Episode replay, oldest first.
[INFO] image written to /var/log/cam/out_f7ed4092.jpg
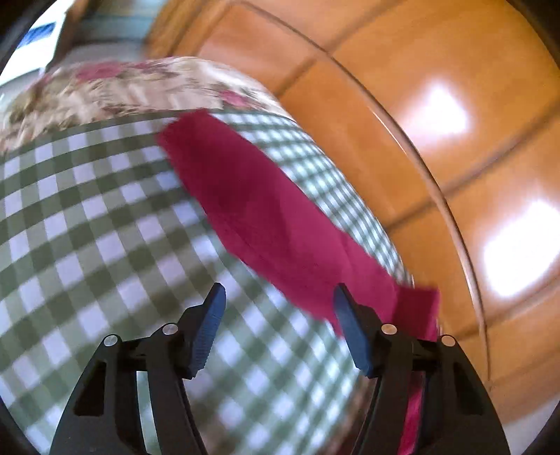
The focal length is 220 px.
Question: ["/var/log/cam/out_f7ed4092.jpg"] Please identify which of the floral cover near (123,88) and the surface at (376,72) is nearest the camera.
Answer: the floral cover near (123,88)

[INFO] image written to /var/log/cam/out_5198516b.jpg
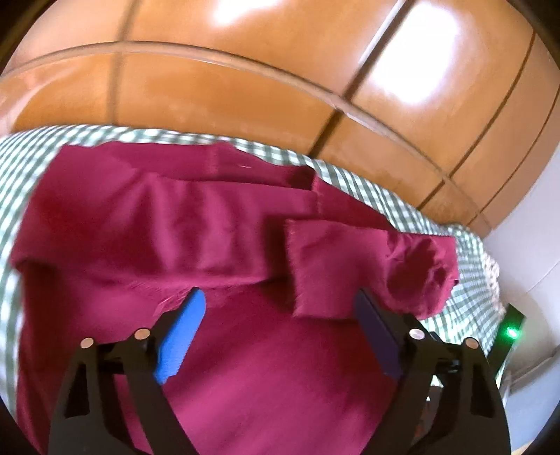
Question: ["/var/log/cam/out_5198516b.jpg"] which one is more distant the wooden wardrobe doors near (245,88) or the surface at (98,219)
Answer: the wooden wardrobe doors near (245,88)

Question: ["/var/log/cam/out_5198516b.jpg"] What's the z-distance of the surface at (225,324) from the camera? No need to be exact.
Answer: ~147 mm

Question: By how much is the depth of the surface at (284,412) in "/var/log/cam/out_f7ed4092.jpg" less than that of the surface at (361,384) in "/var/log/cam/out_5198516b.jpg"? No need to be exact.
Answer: 28 mm

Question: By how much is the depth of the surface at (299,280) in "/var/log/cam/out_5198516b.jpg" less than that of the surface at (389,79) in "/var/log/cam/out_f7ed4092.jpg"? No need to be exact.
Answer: 128 mm

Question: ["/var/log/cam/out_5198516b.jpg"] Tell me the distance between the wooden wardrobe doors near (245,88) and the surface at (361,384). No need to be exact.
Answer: ~403 mm

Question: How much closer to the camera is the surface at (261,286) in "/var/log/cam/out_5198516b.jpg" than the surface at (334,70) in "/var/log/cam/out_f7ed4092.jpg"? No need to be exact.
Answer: 166 mm

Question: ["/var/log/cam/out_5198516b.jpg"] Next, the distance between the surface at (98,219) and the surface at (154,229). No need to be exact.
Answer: ~52 mm

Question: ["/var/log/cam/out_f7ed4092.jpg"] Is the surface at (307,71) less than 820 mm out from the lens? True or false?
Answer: true

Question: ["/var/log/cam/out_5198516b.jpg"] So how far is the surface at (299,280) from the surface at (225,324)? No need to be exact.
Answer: ~69 mm

